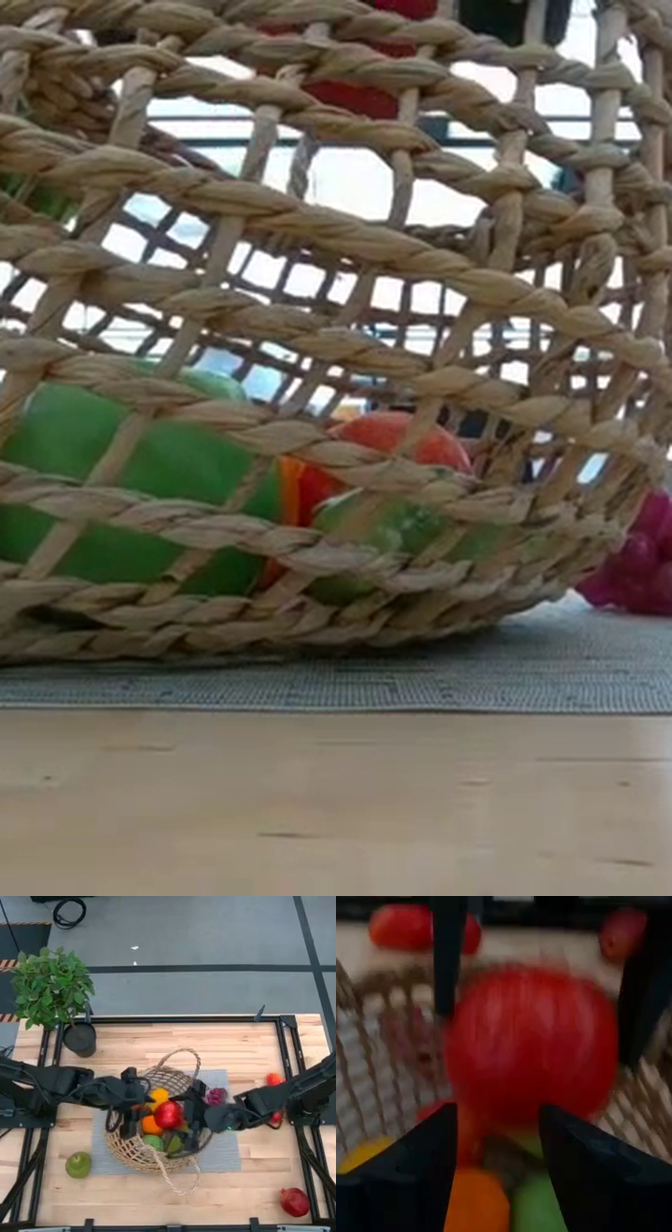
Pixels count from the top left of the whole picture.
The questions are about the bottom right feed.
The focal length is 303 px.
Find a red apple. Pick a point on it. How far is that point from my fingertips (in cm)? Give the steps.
Where the fingertips would meet: pixel (504, 1119), depth ~ 11.0 cm
Red apple: pixel (530, 1044), depth ~ 11.8 cm
Forward = object depth - fingertip depth = 11.8 - 11.0 = 0.8 cm
Right of the fingertips ~ 1.1 cm
Down from the fingertips ~ -2.8 cm
Total distance = sqrt(forward**2 + right**2 + down**2) = sqrt(0.8**2 + 1.1**2 + (-2.8)**2) = 3.1 cm
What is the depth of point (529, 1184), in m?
0.287
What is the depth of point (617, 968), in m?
0.525
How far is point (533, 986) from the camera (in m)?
0.126
